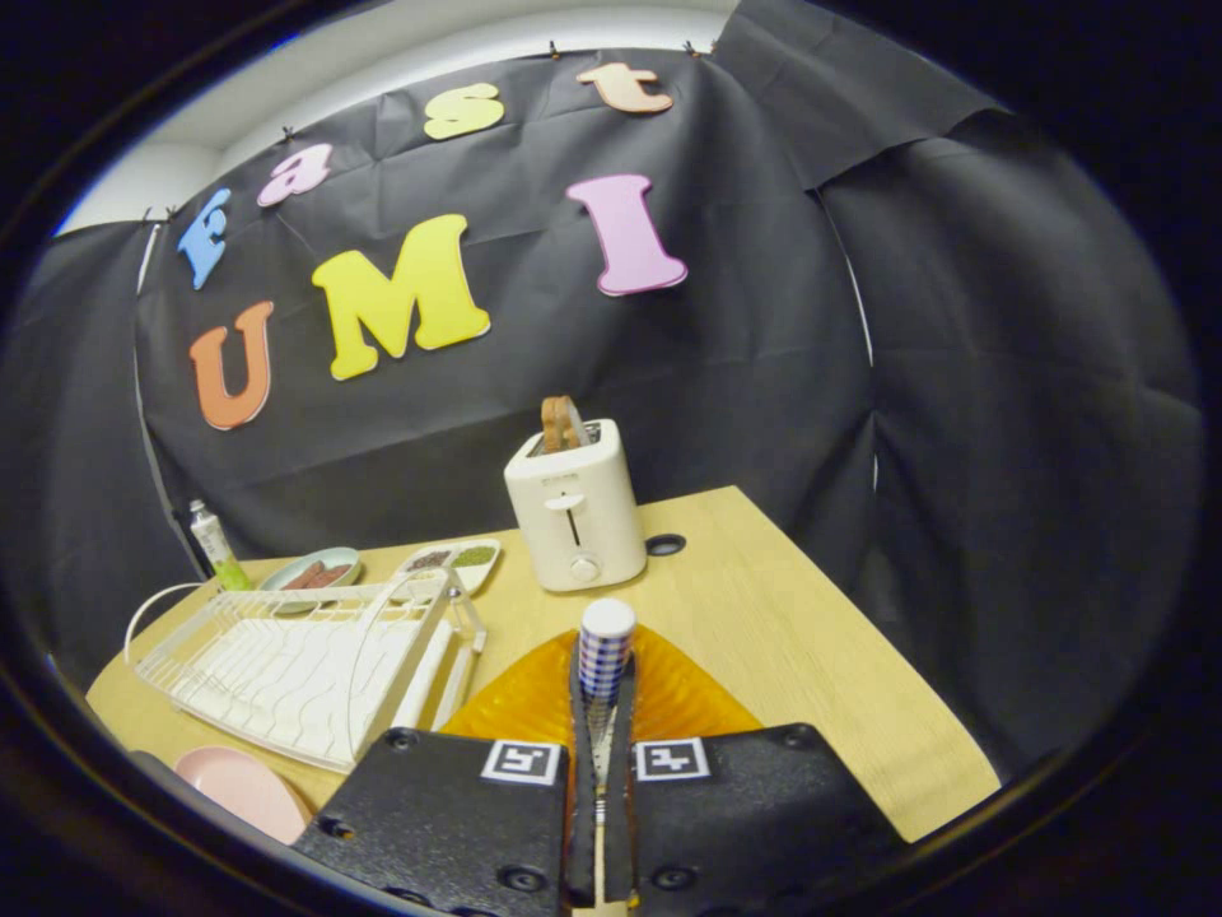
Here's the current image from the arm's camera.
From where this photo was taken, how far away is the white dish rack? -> 271 mm.
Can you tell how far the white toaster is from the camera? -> 389 mm.
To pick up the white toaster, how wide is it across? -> 121 mm.
